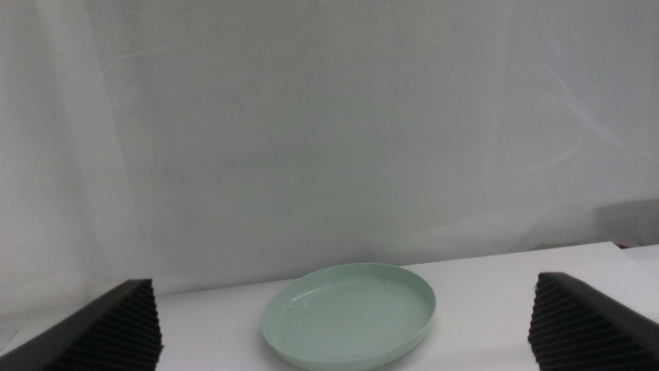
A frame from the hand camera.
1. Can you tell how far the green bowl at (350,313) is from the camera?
514 millimeters.
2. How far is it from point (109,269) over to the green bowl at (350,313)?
334 millimeters.
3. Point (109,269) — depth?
622 millimeters.
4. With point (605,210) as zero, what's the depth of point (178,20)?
-112 millimeters.
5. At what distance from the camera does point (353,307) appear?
525 millimeters.
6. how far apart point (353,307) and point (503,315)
157 millimeters.
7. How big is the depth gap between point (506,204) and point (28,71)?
87 millimeters.
